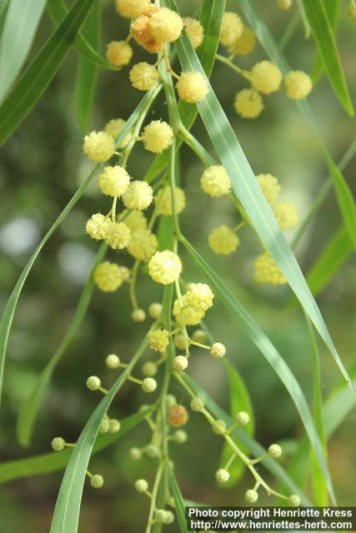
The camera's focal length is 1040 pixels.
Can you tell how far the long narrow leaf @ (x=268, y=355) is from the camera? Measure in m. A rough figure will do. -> The long narrow leaf @ (x=268, y=355) appears at a camera distance of 0.27 metres.
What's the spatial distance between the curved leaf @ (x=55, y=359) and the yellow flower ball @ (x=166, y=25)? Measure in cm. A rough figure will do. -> The vector from the curved leaf @ (x=55, y=359) to the yellow flower ball @ (x=166, y=25) has a length of 13 centimetres.
